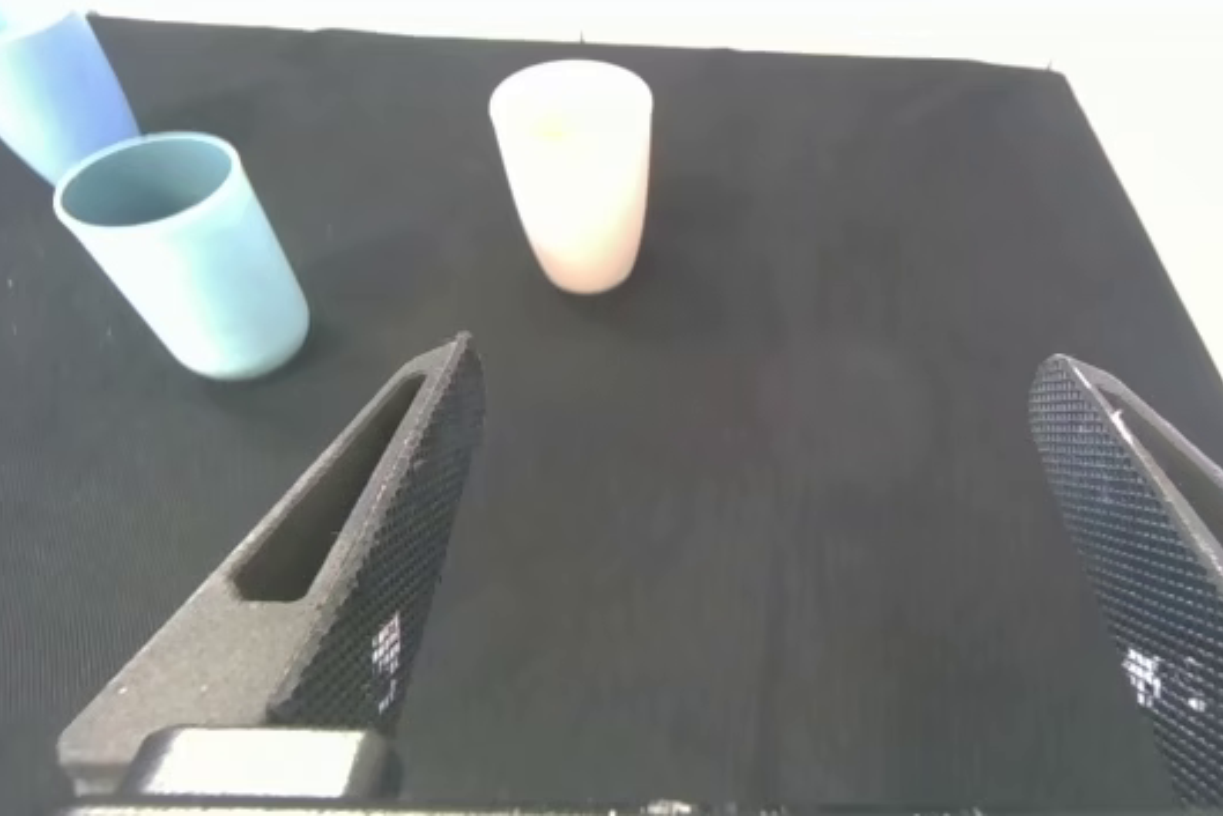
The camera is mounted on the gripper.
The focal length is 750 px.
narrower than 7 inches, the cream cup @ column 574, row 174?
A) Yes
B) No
A)
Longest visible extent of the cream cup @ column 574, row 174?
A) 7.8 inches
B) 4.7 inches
B)
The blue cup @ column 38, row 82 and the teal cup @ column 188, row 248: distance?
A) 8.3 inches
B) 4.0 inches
A)
